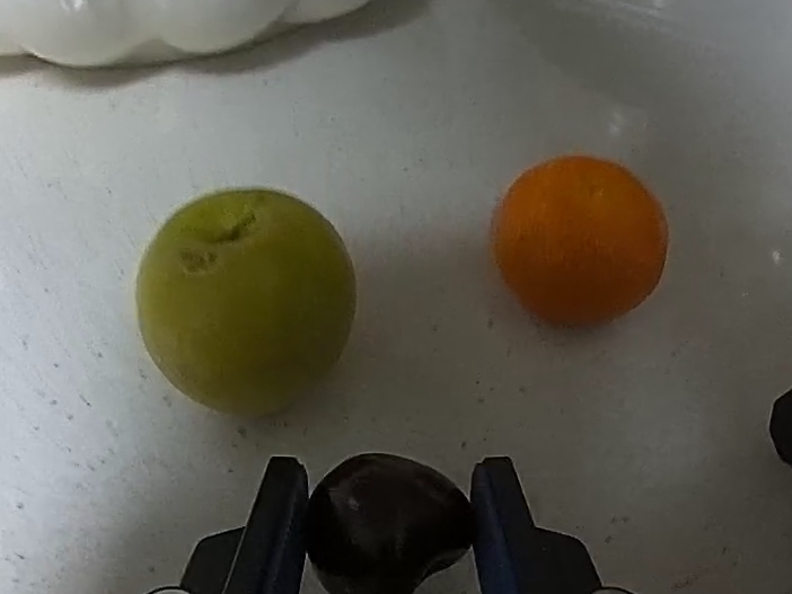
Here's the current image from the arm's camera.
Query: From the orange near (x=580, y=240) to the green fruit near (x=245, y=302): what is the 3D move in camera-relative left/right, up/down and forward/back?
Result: left: 7.2 cm / down: 1.4 cm / back: 3.1 cm
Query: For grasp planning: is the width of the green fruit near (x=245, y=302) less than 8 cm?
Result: yes
